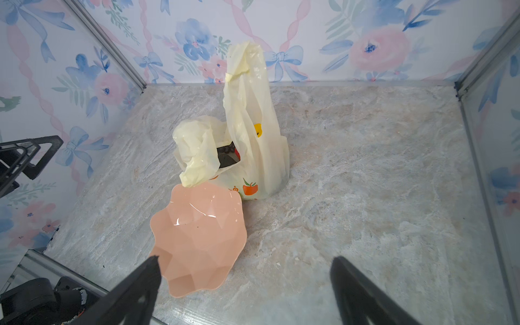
forward distance from the fingertips along the approach axis to the pink bowl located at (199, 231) ... 0.288 meters
side offset from the gripper to the pink bowl ... Left 0.132 meters
